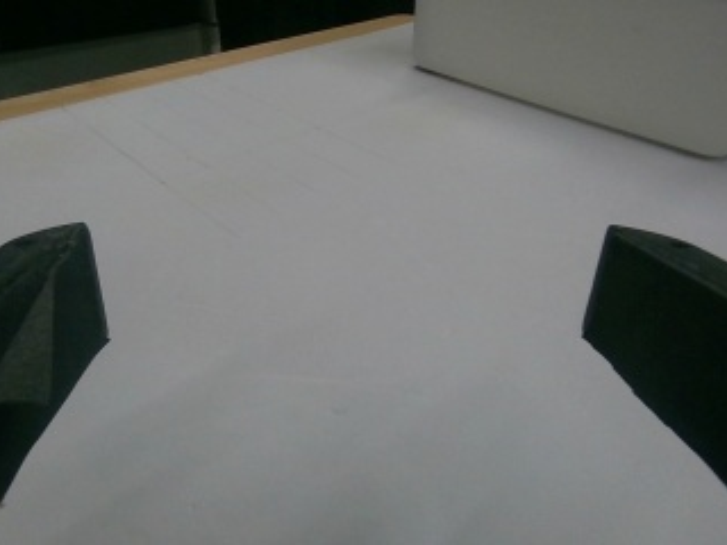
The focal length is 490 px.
The long white bin @ [623, 69] has a depth from the camera of 0.344 meters.
From the viewpoint of this photo, the surface at [469, 187] is 0.298 meters away.
The surface at [416, 180] is at a depth of 0.300 meters.
Along the optical axis, the surface at [582, 214] is offset behind the surface at [444, 384] by 0.101 meters.
